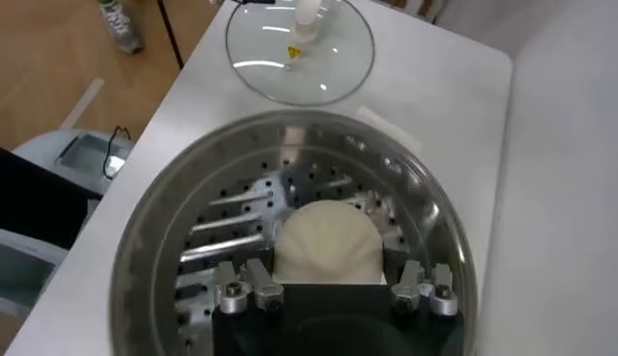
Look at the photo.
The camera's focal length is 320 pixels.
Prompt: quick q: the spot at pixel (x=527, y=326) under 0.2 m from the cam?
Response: no

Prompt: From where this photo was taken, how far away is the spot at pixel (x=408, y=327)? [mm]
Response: Estimated at 140 mm.

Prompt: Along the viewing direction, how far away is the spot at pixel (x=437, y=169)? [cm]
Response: I'd estimate 55.9 cm.

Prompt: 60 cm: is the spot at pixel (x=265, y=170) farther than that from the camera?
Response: no

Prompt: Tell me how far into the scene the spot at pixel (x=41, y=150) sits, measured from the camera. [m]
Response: Approximately 0.985 m.

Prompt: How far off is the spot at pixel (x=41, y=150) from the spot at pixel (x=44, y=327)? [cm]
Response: I'd say 81.5 cm.

